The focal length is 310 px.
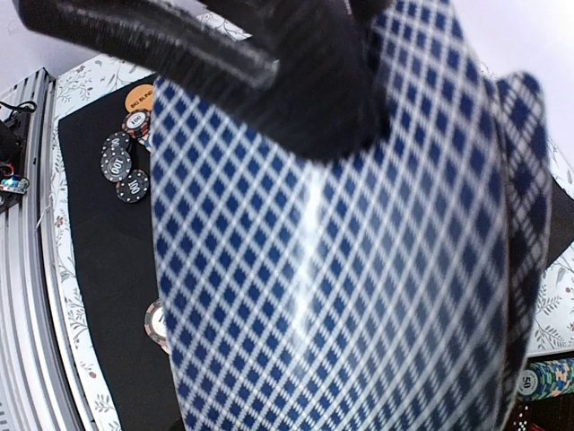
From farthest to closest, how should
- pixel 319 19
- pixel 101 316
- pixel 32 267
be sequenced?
pixel 32 267 → pixel 101 316 → pixel 319 19

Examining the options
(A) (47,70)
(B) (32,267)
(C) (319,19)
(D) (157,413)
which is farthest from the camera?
(A) (47,70)

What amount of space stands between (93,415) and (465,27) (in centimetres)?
77.0

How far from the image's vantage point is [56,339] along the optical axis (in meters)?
0.247

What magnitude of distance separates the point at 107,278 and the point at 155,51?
11.35 inches

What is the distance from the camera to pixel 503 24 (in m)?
0.347

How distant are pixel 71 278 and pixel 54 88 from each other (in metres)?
0.377

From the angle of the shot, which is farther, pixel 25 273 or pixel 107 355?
pixel 25 273

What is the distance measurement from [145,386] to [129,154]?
24.9 cm

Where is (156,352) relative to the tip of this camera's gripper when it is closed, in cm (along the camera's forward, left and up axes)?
(14.7, 12.1, -7.3)

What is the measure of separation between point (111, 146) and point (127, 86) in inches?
4.28

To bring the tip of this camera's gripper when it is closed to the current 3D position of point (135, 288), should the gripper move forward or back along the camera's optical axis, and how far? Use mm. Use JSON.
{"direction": "forward", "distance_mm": 171}

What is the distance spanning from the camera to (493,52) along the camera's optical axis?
39.4 centimetres

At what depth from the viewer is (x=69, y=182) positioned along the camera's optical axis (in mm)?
311

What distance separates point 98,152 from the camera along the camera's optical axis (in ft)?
1.067

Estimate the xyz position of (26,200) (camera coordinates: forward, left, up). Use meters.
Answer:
(0.302, 0.348, 0.017)

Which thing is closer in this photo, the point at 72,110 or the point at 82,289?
the point at 82,289

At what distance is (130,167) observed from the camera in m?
0.312

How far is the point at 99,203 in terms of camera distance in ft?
0.982

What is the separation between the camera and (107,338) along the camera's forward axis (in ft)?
0.795

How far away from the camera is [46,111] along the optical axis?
14.76 inches

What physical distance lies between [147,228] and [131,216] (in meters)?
0.026

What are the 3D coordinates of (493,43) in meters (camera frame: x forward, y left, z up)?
(0.385, -0.351, 0.291)

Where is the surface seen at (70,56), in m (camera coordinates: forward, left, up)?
(0.434, 0.425, 0.306)

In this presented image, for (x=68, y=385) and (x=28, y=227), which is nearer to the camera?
(x=68, y=385)

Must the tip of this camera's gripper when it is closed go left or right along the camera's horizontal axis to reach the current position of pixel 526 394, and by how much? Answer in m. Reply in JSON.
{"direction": "right", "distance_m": 0.230}

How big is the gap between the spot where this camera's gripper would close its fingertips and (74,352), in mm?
275
